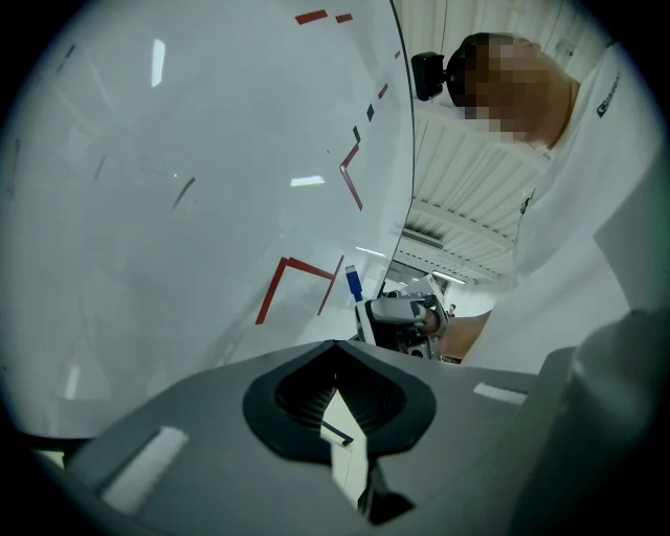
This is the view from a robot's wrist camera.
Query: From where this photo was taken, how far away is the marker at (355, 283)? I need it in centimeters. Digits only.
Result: 17.8
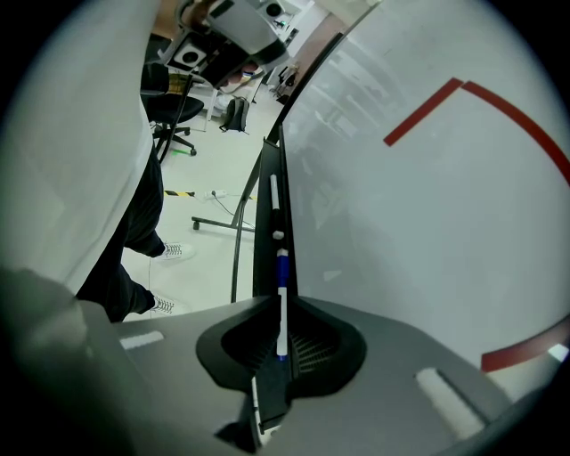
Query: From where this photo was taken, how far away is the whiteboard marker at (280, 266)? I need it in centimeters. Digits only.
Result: 14.7
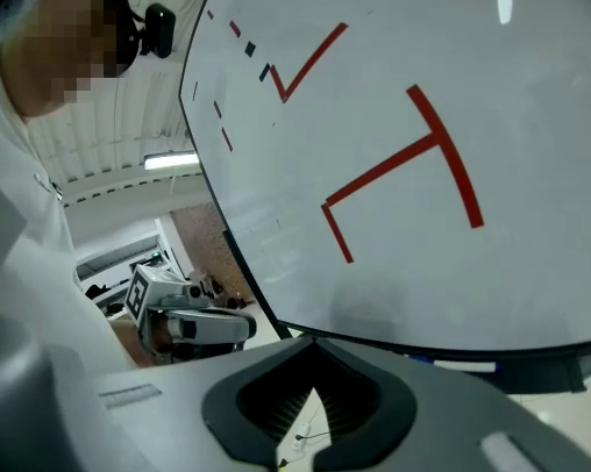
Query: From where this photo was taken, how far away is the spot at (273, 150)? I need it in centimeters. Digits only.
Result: 24.5
